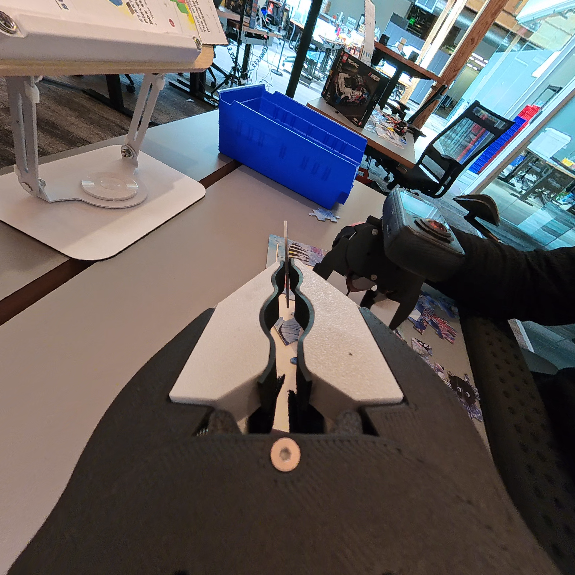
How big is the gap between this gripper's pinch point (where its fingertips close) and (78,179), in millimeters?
341

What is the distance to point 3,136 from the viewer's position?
134.7cm

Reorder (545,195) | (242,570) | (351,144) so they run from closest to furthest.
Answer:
(242,570)
(351,144)
(545,195)

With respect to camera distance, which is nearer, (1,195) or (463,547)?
(463,547)

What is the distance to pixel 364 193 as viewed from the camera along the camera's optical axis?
0.64 metres

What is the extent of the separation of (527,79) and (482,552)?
6217 millimetres

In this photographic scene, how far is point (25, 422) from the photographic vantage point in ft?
0.55

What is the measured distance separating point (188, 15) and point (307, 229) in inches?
12.08

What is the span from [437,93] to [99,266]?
10.285ft

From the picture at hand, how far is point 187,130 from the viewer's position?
1.682 ft

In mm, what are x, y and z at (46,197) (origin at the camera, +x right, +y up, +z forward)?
(-272, 102, 272)

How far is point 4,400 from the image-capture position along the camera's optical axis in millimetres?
171

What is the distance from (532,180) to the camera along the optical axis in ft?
12.47

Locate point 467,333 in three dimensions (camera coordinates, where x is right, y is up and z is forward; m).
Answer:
(0.299, -0.076, 0.400)

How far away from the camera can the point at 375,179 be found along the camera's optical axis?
2.87 metres

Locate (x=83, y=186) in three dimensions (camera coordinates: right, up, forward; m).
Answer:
(-0.256, 0.127, 0.303)

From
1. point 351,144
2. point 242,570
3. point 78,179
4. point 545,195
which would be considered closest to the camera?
point 242,570

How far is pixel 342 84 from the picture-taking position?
153.5cm

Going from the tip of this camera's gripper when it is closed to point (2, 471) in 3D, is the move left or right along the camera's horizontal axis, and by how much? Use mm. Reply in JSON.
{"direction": "left", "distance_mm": 179}

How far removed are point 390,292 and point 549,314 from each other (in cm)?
31.8

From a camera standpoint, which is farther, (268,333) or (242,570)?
(268,333)

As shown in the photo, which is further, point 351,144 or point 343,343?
point 351,144

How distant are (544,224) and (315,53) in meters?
4.95

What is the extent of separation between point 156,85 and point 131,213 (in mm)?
155

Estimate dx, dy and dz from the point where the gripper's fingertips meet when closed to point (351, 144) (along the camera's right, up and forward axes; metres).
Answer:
(0.155, 0.333, 0.436)

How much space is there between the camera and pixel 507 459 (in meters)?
0.27

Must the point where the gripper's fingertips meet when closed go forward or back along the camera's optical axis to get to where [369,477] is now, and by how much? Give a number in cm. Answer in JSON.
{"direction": "back", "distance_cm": 10.6}
